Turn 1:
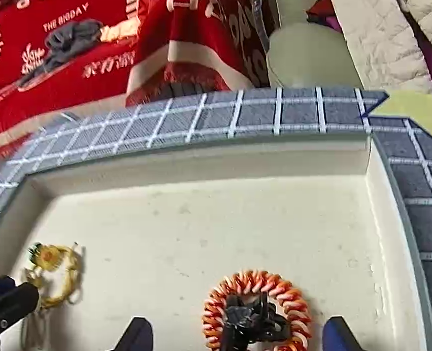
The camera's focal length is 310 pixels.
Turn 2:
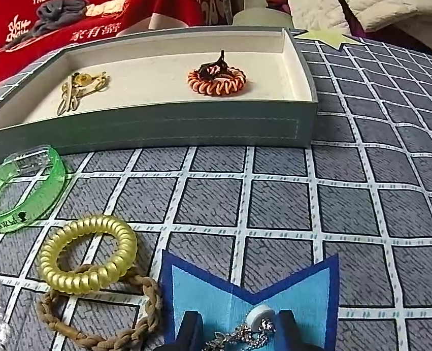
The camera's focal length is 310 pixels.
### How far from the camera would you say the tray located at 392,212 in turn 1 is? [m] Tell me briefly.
The camera is 0.147 m from the tray located at 392,212 in turn 1.

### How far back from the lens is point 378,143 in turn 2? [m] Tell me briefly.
Approximately 0.216 m.

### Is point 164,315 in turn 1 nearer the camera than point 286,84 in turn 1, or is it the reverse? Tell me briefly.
I'd say point 164,315 in turn 1.

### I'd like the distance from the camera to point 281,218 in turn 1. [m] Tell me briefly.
About 0.191 m.

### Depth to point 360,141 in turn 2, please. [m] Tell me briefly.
It's about 0.217 m away.

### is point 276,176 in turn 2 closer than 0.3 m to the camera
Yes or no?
Yes.

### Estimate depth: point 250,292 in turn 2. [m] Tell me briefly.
The depth is 0.132 m.

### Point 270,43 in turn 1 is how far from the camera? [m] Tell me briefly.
0.652 m.

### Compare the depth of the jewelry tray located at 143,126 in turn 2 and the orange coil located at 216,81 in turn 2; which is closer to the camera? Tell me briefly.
The jewelry tray is closer to the camera.

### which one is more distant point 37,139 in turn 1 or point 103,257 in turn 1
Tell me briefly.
I think point 37,139 in turn 1.

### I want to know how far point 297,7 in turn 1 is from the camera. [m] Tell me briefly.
Maybe 0.811 m.

